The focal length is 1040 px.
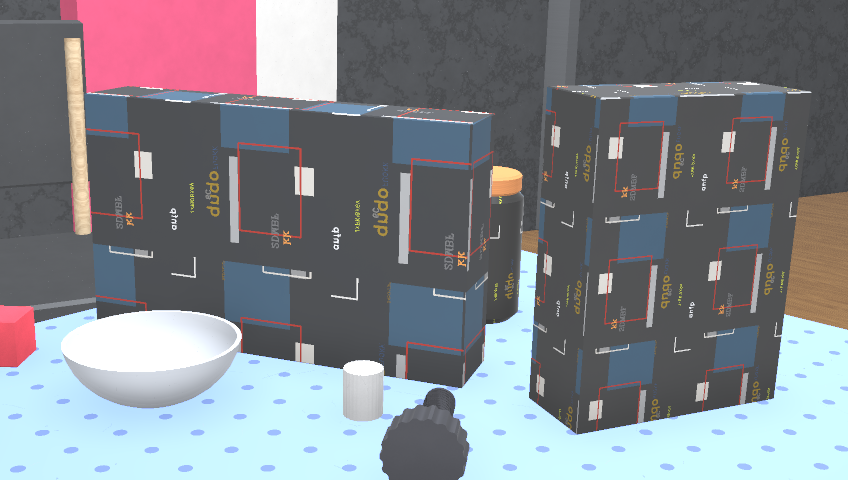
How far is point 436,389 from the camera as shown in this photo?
25.10 inches

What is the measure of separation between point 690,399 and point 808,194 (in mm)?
4287

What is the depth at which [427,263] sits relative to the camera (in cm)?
70.8

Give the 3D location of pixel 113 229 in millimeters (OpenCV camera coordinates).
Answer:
(-235, -8, 786)

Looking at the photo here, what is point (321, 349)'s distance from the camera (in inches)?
29.58

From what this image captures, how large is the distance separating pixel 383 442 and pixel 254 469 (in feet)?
0.279

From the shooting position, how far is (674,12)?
158.43 inches

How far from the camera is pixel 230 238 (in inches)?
29.70

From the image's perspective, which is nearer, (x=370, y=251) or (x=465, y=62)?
(x=370, y=251)

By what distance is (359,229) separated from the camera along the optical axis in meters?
0.719

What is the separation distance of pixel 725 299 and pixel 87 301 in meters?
1.144

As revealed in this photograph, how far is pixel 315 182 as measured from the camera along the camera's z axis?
72.1 cm

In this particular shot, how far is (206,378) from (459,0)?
3.022m

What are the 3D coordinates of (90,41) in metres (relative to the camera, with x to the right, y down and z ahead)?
(-0.748, -0.445, 2.329)

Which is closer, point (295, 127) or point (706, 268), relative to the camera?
point (706, 268)

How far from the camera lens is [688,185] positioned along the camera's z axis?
642 millimetres

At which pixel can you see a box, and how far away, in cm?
(298, 223), 73.3 cm

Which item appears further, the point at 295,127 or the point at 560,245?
the point at 295,127
